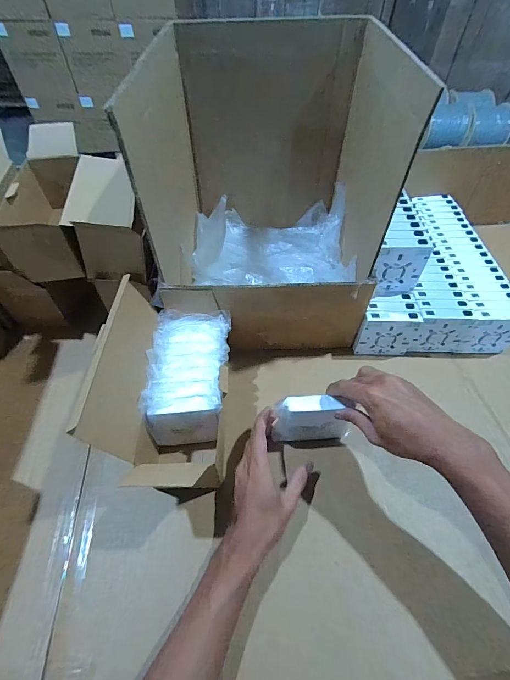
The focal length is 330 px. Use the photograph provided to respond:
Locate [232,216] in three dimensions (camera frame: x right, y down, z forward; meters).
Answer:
(-0.047, -0.252, 0.666)

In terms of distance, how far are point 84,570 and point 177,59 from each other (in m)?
0.679

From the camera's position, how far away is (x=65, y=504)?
413 millimetres

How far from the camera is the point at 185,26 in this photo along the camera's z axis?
0.449m

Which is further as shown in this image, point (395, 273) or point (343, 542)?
point (395, 273)

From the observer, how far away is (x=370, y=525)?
1.319 feet

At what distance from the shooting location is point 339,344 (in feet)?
1.814

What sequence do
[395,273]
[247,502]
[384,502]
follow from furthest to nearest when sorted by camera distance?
[395,273] > [384,502] > [247,502]

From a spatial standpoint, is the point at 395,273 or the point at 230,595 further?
the point at 395,273

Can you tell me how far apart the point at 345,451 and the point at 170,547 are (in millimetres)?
253

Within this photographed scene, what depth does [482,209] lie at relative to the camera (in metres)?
0.773

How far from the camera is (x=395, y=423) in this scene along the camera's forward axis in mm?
323

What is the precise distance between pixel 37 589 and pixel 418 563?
42.6cm

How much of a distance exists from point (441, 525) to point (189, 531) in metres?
0.308

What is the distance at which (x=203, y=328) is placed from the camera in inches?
18.25

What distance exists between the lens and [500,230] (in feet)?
2.680

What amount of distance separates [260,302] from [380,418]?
0.237 metres

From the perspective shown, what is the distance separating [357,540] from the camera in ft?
1.287

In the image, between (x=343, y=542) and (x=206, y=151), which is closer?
(x=343, y=542)

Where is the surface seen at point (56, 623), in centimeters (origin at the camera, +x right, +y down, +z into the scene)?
(-20.7, 29.6, 34.1)

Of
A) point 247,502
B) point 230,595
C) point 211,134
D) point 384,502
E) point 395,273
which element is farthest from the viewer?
point 211,134

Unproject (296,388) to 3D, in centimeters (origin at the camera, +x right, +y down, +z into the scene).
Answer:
(6.6, 7.8, 52.2)

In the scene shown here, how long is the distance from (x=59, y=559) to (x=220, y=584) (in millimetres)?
201
